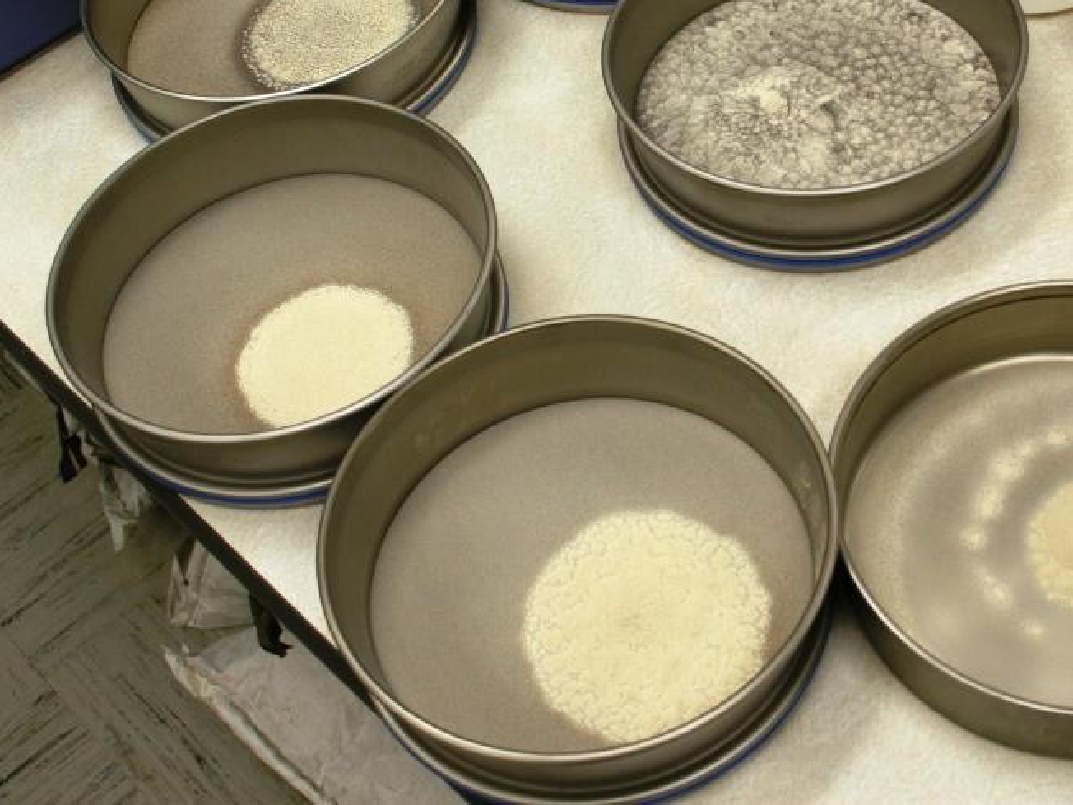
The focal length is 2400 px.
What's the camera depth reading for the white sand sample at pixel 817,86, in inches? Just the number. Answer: 44.2
